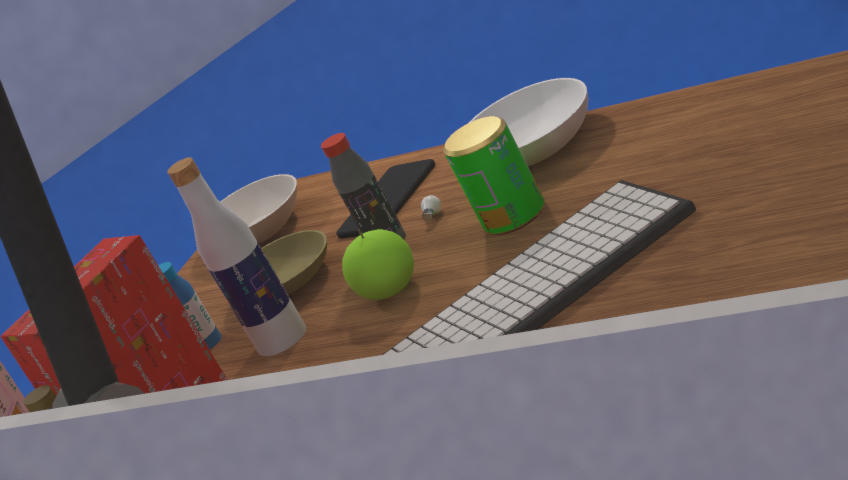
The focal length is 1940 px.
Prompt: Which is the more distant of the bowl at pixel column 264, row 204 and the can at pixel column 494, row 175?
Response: bowl

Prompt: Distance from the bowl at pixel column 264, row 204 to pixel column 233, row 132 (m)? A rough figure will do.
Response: 2.9

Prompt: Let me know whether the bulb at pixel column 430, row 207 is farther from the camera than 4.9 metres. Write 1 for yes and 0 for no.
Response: 0

